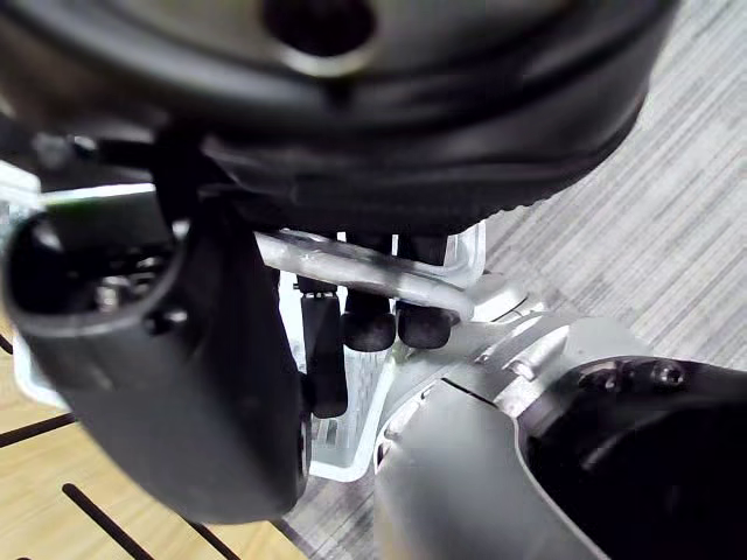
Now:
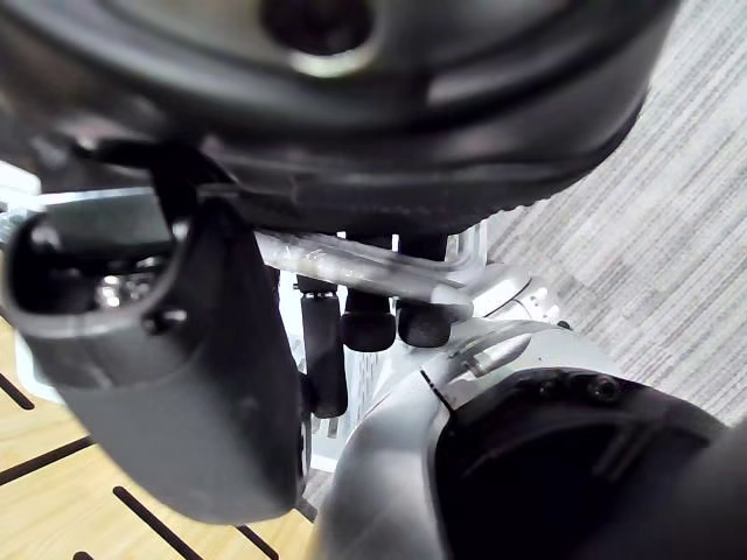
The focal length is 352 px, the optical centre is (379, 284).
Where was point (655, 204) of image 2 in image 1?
[635, 228]
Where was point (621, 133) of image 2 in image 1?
on the gripper
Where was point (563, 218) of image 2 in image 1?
[551, 234]
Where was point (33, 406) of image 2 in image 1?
out of view
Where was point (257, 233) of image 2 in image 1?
on the gripper
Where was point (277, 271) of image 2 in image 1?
on the gripper
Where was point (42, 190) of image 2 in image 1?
on the gripper
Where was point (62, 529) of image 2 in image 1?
[5, 528]
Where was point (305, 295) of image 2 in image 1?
on the gripper
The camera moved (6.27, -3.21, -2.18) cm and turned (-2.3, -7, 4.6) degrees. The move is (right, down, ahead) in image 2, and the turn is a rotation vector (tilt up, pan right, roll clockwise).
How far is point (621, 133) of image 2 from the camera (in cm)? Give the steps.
In image 1: it moves with the camera, so can't triangulate
Estimated depth ~ 6.6 cm
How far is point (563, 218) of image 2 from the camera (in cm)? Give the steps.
In image 1: (551, 234)
Lens distortion: small
Corrected for the turn = (551, 234) rotated by (2.3, 7, -4.6) degrees = (604, 199)
Parallax in x = 604 - 563 = 41 px
Pixels from centre = 604 - 379 = 225 px
Depth = (focal length * move right - pixels from centre * move ahead) / parallax = (352 * 6.27 - 225 * (-2.18)) / 41 = (2207.04 - (-490.5)) / 41 = 2697.54 / 41 = 65.8 cm
